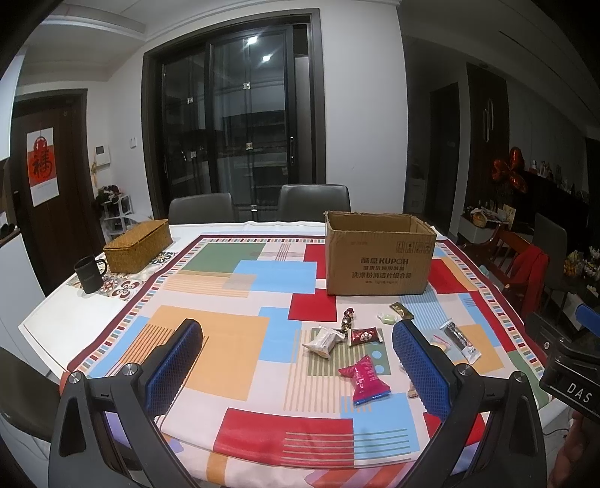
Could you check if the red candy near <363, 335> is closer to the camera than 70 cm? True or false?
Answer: True
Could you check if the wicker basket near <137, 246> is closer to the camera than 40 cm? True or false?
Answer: False
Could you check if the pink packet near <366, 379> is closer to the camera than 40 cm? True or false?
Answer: True
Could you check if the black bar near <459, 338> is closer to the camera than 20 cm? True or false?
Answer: False
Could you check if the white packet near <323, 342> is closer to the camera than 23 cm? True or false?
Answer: False
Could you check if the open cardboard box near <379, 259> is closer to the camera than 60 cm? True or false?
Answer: True
